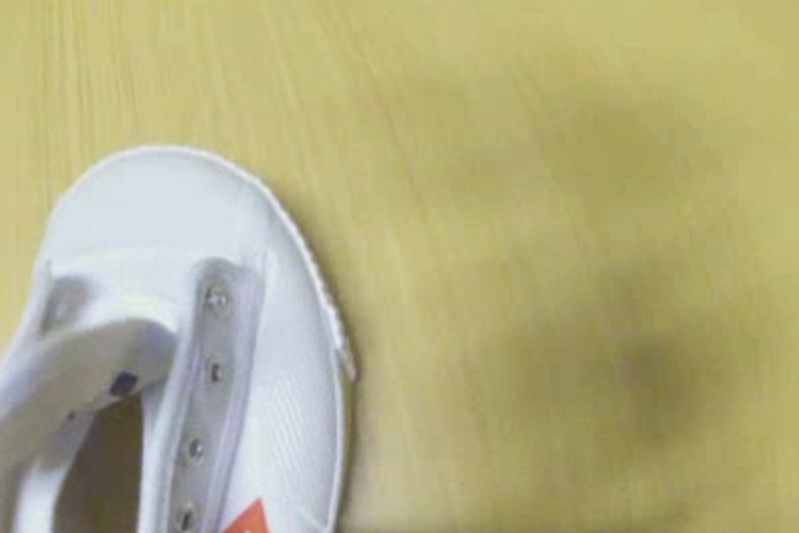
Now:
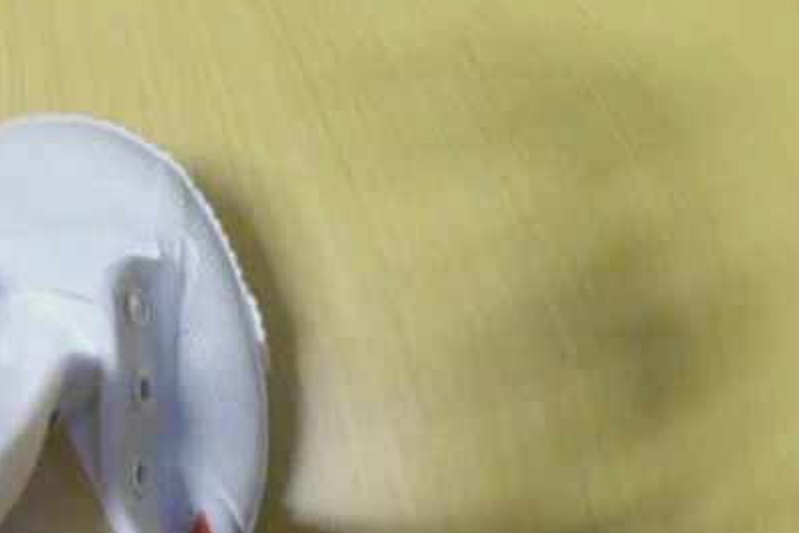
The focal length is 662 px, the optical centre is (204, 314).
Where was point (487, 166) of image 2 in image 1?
[548, 199]
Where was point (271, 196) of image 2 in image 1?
[342, 214]
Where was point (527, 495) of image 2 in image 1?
[569, 516]
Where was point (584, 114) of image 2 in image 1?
[639, 153]
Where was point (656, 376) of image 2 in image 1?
[693, 407]
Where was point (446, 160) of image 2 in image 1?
[511, 190]
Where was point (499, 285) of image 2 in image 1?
[555, 314]
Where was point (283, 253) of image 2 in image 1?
[351, 272]
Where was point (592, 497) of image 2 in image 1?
[628, 520]
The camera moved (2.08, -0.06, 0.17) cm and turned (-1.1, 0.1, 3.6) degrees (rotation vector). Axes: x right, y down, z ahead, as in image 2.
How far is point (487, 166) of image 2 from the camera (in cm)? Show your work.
Match in image 1: (548, 199)
Lens distortion: too large to triangulate
Depth ~ 19.6 cm
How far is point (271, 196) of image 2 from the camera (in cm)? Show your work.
Match in image 1: (342, 214)
Lens distortion: too large to triangulate
Depth ~ 21.1 cm
